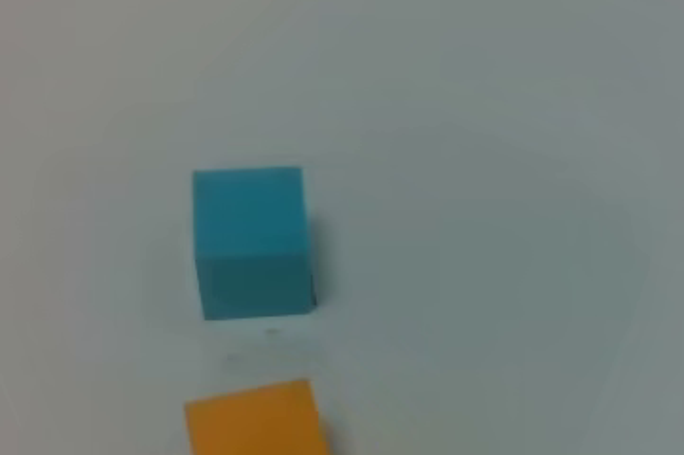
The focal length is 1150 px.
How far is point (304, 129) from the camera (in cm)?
50.6
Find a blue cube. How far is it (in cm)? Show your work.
Location: (252, 224)
Edge pixels: (248, 170), (257, 316)
Size in pixels = sqrt((257 - 248)^2 + (316 - 170)^2) = 146 px
Real size: about 5.5 cm
Distance = focal length * real size / size in pixels = 1150 * 5.5 / 146 = 43.3 cm
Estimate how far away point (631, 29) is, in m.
0.568
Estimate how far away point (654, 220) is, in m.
0.491
